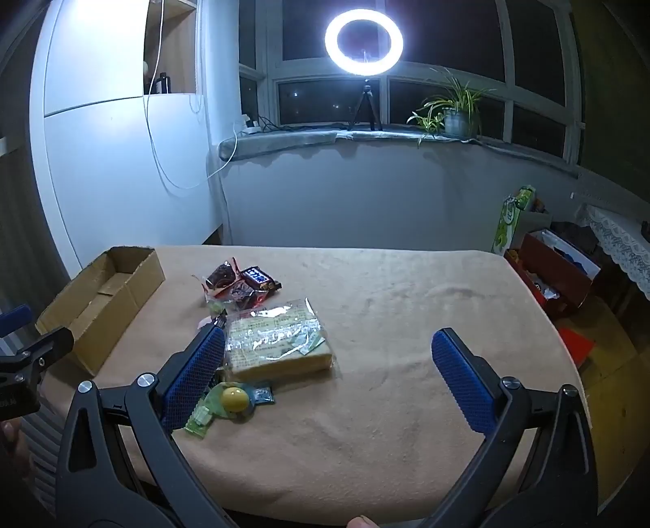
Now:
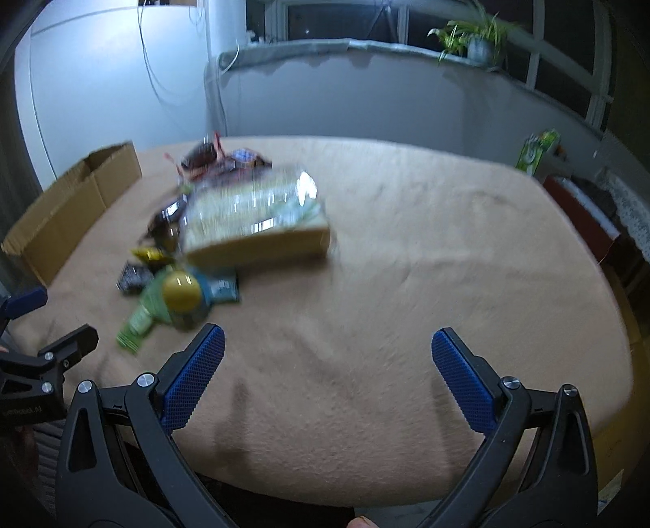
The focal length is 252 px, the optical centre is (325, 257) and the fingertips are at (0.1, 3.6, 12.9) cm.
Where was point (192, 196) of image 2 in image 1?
[228, 324]
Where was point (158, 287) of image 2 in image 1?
[216, 396]
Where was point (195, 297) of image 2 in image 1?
[245, 402]
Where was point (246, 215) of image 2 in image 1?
[274, 346]
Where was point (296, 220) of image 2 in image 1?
[308, 349]
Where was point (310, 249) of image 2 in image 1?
[318, 367]
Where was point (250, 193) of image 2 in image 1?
[273, 327]
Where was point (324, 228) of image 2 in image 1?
[327, 353]
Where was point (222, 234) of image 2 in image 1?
[259, 359]
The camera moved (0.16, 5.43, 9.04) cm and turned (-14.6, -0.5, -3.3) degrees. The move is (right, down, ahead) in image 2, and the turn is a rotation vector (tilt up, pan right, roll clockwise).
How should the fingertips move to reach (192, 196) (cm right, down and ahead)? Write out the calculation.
In image 1: (228, 324)
Lens distortion: too large to triangulate
Depth by eye ≈ 18.9 cm
Right of the camera ≈ -11.4 cm
Down from the camera ≈ -5.3 cm
From the fingertips = (right, down, depth) − fingertips = (-11.4, -5.3, 18.9) − (0.1, 3.6, 12.9) = (-11.5, -8.9, 6.0) cm
Is that point where the fingertips would close? no
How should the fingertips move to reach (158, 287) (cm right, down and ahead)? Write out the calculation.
In image 1: (216, 396)
Lens distortion: noticeable, but triangulation still works here
Corrected for the turn = (216, 396) rotated by (14.6, 0.5, 3.3) degrees = (223, 315)
Shift in x = 223 − 158 = 65 px
Pixels from centre = 223 − 325 = -102 px
Depth = (focal length × move right − pixels from centre × move ahead) ÷ shift = (252 × 0.16 − (-102) × 9.04) ÷ 65 = (40.32 − (-922.08)) ÷ 65 = 962.4 ÷ 65 = 14.8 cm
Right of the camera ≈ -11.8 cm
Down from the camera ≈ 2.1 cm
From the fingertips = (right, down, depth) − fingertips = (-11.8, 2.1, 14.8) − (0.1, 3.6, 12.9) = (-11.9, -1.5, 1.9) cm
Is that point where the fingertips would close? no
